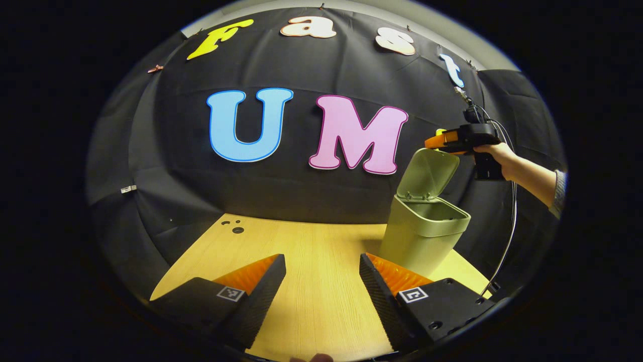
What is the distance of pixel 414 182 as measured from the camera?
423mm

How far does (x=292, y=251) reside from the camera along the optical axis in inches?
19.98

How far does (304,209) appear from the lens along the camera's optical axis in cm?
63.2

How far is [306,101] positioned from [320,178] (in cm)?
31.3

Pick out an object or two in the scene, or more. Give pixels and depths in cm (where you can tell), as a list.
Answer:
- green desktop garbage bin (424, 236): 29.2 cm
- light wooden table (311, 281): 38.5 cm
- thin cable (509, 240)

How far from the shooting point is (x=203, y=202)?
21.99 inches

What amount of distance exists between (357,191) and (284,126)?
0.387 meters

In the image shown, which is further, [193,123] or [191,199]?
[191,199]

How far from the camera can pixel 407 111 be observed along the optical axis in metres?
0.507

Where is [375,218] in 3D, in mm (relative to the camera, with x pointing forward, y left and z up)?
(696, -240, -168)

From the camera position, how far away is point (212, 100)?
0.392 meters

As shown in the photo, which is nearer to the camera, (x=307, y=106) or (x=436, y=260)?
(x=436, y=260)

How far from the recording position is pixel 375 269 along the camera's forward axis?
0.113m

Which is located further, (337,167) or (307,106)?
(337,167)

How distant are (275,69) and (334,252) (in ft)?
2.495

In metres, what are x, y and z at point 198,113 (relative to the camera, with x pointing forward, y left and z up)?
(0.400, 0.463, 0.307)

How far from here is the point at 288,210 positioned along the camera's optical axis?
62.8cm

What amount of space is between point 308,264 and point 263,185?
35.1 cm
